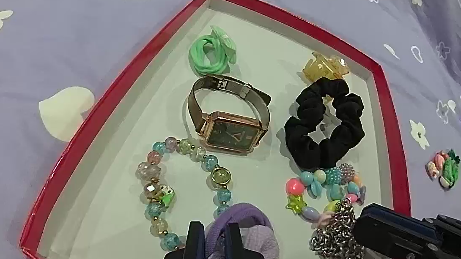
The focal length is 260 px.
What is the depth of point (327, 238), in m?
0.15
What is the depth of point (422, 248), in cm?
9.9
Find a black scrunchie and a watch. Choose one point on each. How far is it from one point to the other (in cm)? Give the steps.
Black scrunchie: at (311, 156), depth ≈ 16.6 cm
Watch: at (222, 131), depth ≈ 15.5 cm
Difference in the image plane ≈ 6.2 cm
Depth difference = 16.6 - 15.5 = 1.1 cm
Straight-line distance = √(difference in the image plane² + depth difference²) = √(6.2² + 1.1²) = 6.3 cm
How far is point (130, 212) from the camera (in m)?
0.13
